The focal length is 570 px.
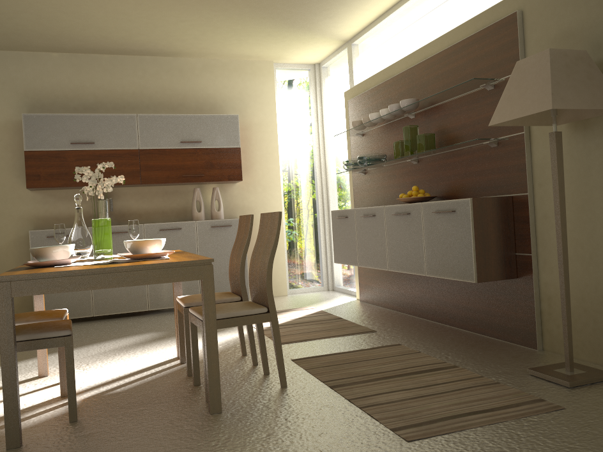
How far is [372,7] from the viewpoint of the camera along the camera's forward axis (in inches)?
218

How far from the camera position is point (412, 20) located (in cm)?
525

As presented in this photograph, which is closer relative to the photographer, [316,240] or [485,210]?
[485,210]

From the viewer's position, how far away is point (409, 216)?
4.54 meters

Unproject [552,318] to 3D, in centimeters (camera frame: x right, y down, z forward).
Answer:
(162, 60, 366)

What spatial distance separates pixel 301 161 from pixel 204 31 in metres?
2.15

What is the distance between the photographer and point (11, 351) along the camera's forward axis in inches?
102

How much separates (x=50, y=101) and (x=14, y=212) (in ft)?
4.24

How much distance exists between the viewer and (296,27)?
5.98 metres

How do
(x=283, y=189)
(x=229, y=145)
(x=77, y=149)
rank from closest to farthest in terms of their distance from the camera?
(x=77, y=149), (x=229, y=145), (x=283, y=189)

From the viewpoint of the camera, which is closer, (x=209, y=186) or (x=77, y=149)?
(x=77, y=149)

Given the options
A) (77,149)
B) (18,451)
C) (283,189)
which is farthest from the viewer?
(283,189)

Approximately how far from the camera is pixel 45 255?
3.05 metres

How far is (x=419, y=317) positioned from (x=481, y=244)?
60.9 inches

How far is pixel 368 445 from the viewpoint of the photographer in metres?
2.39

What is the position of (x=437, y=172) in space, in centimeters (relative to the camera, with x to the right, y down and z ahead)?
(114, -45, 474)

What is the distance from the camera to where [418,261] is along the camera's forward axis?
446 cm

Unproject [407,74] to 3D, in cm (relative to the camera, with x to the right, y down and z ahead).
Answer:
(96, -137, 508)

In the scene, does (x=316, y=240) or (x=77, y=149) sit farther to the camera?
(x=316, y=240)

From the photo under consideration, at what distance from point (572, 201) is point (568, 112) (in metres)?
0.54

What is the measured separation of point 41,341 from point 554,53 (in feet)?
9.93

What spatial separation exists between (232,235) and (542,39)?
13.3 ft

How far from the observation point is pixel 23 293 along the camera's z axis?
262 cm
